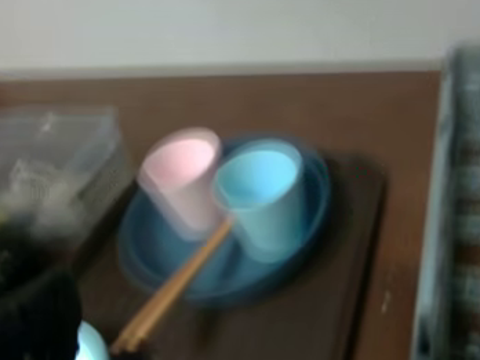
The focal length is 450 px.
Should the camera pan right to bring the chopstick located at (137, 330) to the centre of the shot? No
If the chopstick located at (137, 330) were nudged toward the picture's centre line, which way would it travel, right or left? Right
